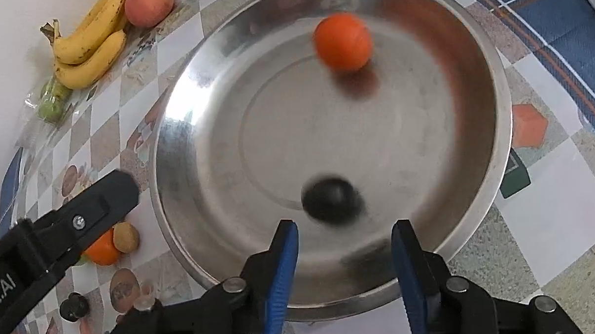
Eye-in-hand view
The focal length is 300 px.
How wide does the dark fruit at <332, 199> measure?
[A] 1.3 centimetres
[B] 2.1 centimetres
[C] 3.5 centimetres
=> C
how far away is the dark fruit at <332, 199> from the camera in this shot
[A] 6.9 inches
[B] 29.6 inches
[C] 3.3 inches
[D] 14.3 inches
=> A
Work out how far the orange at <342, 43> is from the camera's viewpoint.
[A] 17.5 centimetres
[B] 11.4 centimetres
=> A
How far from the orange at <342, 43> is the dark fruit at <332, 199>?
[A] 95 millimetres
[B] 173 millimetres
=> A
